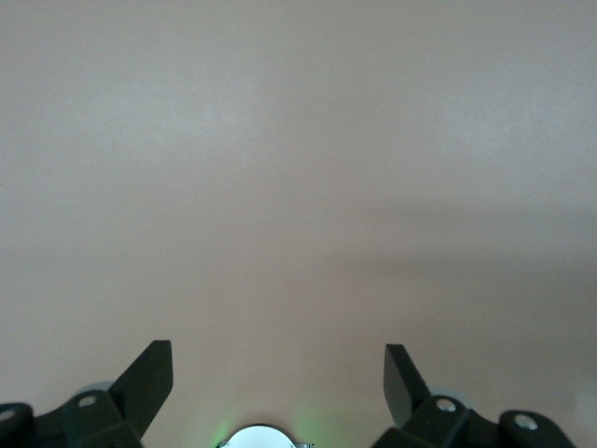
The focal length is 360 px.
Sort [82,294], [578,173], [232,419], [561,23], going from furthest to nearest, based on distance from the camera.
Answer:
[232,419]
[82,294]
[578,173]
[561,23]

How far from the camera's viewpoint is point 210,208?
2.084 ft

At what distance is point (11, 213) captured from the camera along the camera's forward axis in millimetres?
639

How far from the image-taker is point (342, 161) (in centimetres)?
61.9

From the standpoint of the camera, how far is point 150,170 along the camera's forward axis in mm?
624

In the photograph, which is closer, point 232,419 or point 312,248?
point 312,248

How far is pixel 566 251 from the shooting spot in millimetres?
642

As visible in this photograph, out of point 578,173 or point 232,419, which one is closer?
point 578,173

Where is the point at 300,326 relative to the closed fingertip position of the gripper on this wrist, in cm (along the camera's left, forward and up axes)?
(-0.9, 50.8, -12.0)

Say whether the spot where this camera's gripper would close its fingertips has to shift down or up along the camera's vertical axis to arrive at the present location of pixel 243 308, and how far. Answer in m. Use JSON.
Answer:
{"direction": "down", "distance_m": 0.086}

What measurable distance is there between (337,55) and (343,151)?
155 millimetres

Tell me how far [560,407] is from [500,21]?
0.71m

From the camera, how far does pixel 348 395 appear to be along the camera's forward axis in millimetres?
697

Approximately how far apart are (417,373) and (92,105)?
67.1 centimetres

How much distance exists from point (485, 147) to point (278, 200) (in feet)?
1.20

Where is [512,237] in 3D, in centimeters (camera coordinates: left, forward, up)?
(-37.6, 63.9, -1.7)

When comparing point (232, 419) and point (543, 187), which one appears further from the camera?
point (232, 419)

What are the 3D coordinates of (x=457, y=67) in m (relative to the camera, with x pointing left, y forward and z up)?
(-0.257, 0.590, 0.264)

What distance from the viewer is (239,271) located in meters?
0.66

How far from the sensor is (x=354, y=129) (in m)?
0.61

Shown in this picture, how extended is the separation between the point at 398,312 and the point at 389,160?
10.90 inches

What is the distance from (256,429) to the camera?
0.71 meters

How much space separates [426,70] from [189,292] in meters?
0.56

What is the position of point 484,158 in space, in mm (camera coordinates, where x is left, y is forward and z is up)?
(-314, 616, 120)

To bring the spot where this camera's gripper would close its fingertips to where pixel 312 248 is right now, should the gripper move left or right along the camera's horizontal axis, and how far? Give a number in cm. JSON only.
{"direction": "right", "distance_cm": 3.1}

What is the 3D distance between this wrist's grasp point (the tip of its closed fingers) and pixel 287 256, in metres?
0.48

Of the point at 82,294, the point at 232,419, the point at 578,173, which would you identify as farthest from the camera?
the point at 232,419
